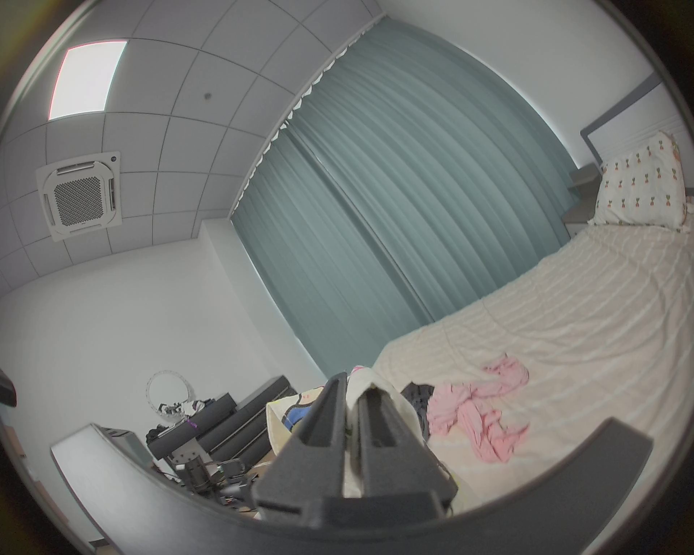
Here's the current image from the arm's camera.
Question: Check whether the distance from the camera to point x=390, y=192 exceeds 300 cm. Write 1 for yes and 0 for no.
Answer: 0

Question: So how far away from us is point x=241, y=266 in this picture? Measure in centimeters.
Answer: Roughly 236.5 cm

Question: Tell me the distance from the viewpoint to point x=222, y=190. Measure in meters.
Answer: Roughly 2.055 m

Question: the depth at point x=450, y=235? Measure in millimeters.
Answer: Roughly 1250 mm

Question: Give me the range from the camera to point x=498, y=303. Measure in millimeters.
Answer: Roughly 807 mm

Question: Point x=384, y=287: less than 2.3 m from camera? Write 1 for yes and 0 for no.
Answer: 1

